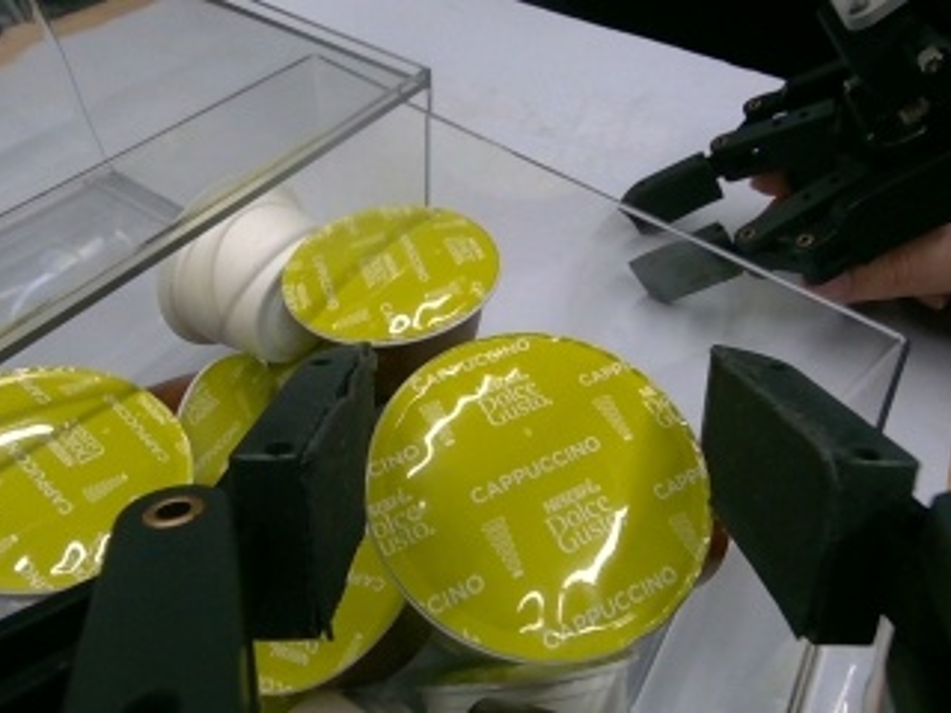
The yellow-lidded Cappuccino coffee capsule at [539, 512] is approximately 0.043 m in width.
